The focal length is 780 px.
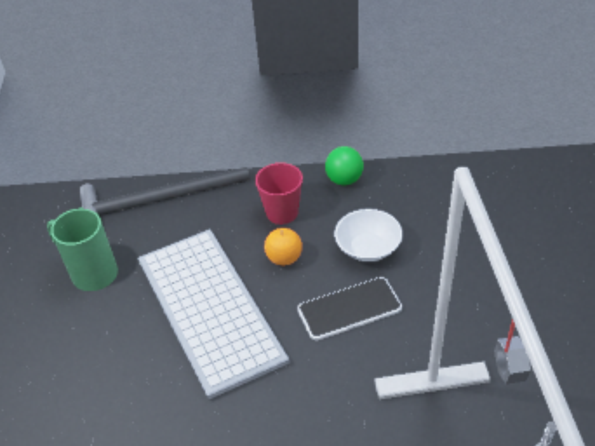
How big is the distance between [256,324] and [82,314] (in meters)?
0.284

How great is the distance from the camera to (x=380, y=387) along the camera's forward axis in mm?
1092

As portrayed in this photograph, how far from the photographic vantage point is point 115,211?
137.6cm

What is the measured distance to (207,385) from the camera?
1.107 metres

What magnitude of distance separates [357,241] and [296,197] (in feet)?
0.406

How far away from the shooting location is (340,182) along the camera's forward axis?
1369mm

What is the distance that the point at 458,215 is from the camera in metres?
0.852

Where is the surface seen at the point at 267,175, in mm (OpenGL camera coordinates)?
(-52, 79, -1332)

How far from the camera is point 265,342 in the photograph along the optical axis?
1.151 m

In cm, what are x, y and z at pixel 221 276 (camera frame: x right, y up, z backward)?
(-12.2, -8.5, -124.6)

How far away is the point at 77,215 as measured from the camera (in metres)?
1.240

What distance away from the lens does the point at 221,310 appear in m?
1.197

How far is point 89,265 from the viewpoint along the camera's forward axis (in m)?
1.220

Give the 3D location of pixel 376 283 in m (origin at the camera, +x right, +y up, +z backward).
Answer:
(0.124, -0.095, -1.229)
